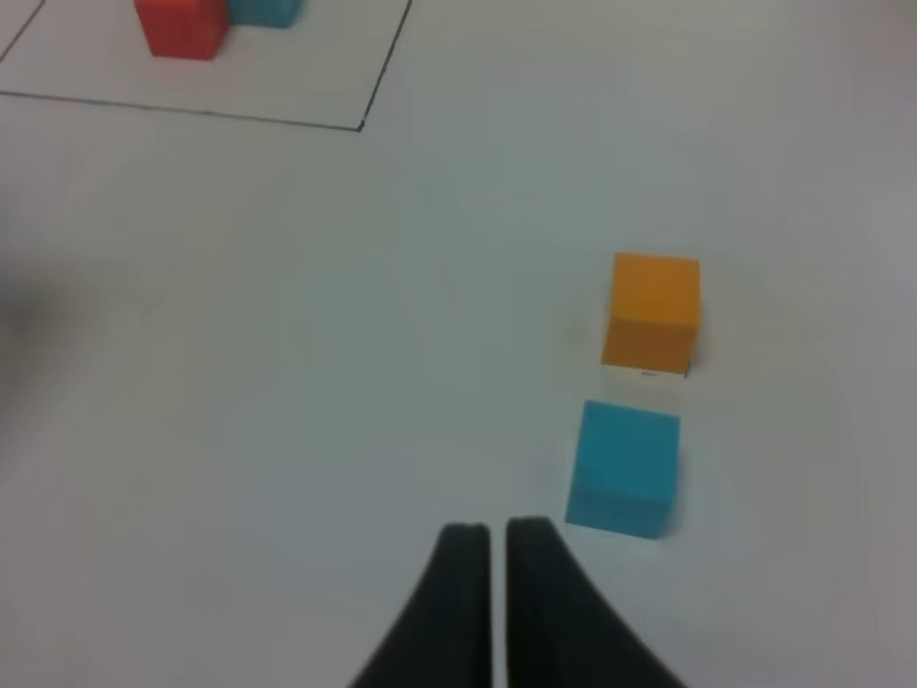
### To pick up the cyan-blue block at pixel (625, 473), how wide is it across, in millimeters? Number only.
41

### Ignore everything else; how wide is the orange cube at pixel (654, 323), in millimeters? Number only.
39

